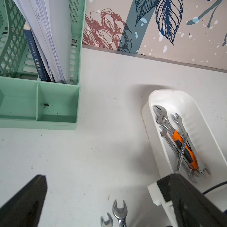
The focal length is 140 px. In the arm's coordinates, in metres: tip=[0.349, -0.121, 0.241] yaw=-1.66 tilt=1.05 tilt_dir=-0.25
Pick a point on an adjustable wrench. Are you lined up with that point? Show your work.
Adjustable wrench: at (162, 117)
Going straight down, the gripper lands at: (78, 189)
Offset right in the picture ≈ 0.231 m
Offset up in the picture ≈ 0.174 m
Picture right, in the arm's axes = (cos(yaw), sin(yaw)) = (cos(-1.66), sin(-1.66)) = (-0.089, -0.996)
Picture up, in the arm's axes = (-sin(yaw), cos(yaw)) = (0.996, -0.089)
Move = offset right · picture right + offset up · picture up = 0.231 · (-0.089, -0.996) + 0.174 · (0.996, -0.089) = (0.153, -0.246) m
New position = tip + move = (0.349, -0.121) + (0.153, -0.246) = (0.502, -0.367) m
Distance to move = √(0.153² + (-0.246)²) = 0.290 m
Lined up (within 0.02 m)? 0.290 ≥ 0.02, so no
